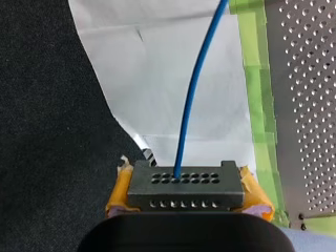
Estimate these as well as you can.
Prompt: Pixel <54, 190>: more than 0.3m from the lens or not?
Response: Yes

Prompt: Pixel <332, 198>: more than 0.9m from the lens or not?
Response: No

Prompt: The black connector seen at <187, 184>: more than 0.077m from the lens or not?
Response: Yes

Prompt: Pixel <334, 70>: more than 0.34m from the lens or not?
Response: Yes

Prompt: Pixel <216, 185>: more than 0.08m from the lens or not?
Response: Yes

